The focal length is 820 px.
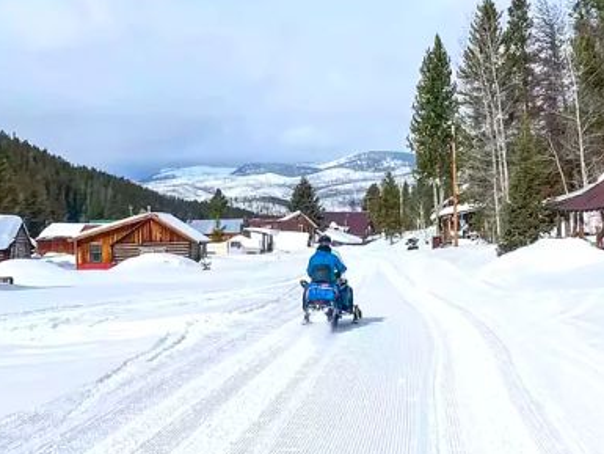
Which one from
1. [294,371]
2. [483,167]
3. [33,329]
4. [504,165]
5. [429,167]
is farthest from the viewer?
[429,167]

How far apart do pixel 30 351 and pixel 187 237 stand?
54641 mm

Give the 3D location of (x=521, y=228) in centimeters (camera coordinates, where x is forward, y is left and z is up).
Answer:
(3837, -1031, -7)

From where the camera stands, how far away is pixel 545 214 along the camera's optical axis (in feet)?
132

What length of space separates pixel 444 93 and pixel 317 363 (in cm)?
6226

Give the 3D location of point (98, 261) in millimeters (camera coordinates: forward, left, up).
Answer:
(67010, 16325, -2713)

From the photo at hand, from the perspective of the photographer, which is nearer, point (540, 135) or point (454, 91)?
point (540, 135)

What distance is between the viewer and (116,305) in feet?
73.8

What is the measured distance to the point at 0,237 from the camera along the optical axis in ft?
256

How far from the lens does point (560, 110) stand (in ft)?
176

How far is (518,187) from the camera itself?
39.6 meters

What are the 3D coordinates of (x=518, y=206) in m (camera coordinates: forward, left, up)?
(38.71, -10.27, 0.97)

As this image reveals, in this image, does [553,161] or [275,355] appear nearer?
[275,355]

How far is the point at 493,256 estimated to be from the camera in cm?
3869

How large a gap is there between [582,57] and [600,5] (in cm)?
484

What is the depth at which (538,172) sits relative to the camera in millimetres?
40236

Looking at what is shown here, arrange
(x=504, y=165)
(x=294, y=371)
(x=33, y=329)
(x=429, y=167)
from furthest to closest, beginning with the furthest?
(x=429, y=167)
(x=504, y=165)
(x=33, y=329)
(x=294, y=371)

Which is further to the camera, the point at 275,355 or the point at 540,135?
the point at 540,135

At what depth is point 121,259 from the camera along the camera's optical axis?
66.9 meters

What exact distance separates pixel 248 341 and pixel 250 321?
3440 mm

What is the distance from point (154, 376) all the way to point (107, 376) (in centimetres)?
55

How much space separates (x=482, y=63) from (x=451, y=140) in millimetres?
16668

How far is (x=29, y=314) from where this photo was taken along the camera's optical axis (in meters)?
19.7
